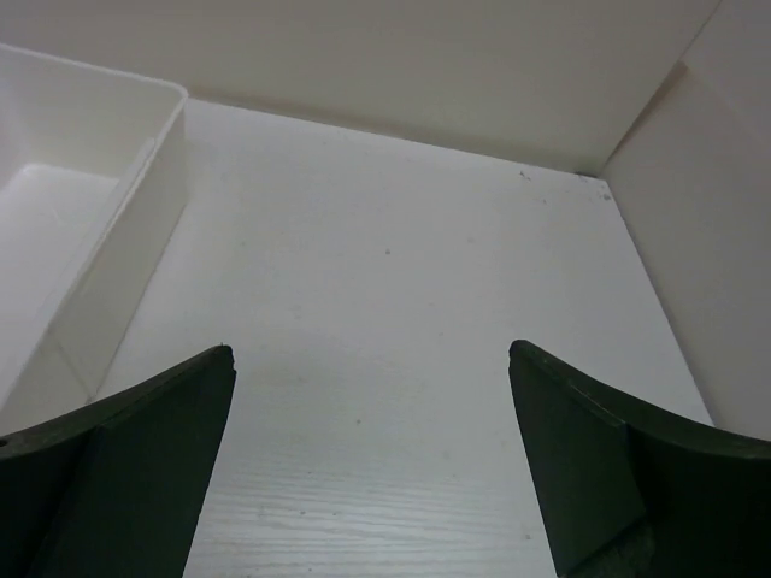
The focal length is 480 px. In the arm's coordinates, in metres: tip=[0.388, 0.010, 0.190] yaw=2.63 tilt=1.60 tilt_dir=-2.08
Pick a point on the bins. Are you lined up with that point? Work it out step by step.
Bins: pixel (125, 255)
Where the gripper would land if lowered vertically: (318, 512)
Offset right in the picture ≈ -0.131 m
Offset up in the picture ≈ 0.119 m
Picture right, in the arm's axes = (cos(yaw), sin(yaw)) = (cos(2.63), sin(2.63)) = (-0.872, 0.490)
Picture up, in the arm's axes = (-sin(yaw), cos(yaw)) = (-0.490, -0.872)
Move = offset right · picture right + offset up · picture up = -0.131 · (-0.872, 0.490) + 0.119 · (-0.490, -0.872) = (0.056, -0.168) m
Goal = tip + move = (0.388, 0.010) + (0.056, -0.168) = (0.444, -0.158) m
Length of the move = √(0.056² + (-0.168)²) = 0.177 m
Lined up (within 0.02 m)? 0.177 ≥ 0.02, so no
